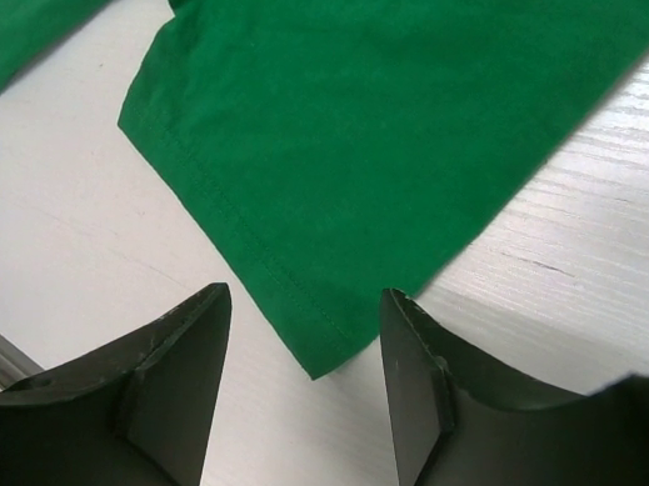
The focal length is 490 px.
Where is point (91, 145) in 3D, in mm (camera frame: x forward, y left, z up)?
(275, 131, 55)

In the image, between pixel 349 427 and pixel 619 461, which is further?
pixel 349 427

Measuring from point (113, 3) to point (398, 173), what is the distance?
7.67 inches

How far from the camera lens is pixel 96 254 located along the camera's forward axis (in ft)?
0.897

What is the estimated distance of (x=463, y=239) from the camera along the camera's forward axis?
0.552 feet

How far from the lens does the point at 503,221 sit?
162 mm

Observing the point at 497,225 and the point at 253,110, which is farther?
the point at 253,110

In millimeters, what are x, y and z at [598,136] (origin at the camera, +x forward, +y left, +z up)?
(147, -83, 32)

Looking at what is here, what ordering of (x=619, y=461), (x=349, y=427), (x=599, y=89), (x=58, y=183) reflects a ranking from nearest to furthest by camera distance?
(x=619, y=461) → (x=599, y=89) → (x=349, y=427) → (x=58, y=183)

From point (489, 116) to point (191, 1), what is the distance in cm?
15.2

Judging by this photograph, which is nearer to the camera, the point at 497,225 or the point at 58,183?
the point at 497,225

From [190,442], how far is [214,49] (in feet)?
0.577

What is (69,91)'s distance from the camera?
0.936 feet

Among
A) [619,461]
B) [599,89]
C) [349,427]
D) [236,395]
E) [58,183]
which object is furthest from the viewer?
[58,183]

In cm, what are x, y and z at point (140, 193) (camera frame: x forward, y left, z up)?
(25.4, 9.6, 2.6)

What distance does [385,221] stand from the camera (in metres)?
0.182

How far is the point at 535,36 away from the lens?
15.4 cm

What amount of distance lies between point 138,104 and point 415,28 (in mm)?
143

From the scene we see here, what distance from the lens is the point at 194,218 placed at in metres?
0.231

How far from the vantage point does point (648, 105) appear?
0.141 m

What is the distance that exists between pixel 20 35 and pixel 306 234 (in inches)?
9.47

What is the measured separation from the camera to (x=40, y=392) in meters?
0.070
